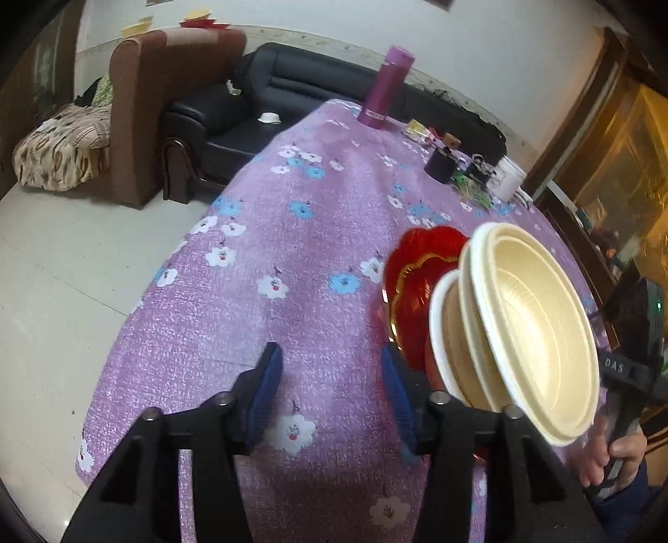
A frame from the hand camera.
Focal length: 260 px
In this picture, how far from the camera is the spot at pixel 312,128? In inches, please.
The camera is 14.4 inches from the spot at pixel 312,128.
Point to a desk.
250,292
